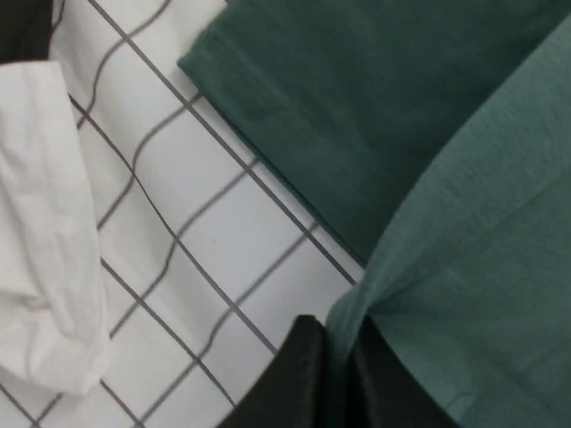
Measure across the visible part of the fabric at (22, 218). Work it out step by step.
Real size ≈ 15.1 cm
Opposite edges: (22, 63), (22, 378)
Size in the image = 378 - 63 = 315 px
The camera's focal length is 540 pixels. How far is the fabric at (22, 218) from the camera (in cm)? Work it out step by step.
Depth = focal length · real size / size in the image = 540 · 15.1 / 315 = 25.9 cm
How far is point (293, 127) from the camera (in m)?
0.245
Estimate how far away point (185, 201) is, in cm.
25.9
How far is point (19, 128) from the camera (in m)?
0.250
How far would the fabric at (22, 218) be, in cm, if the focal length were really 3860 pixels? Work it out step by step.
Depth = focal length · real size / size in the image = 3860 · 15.1 / 315 = 185.0 cm
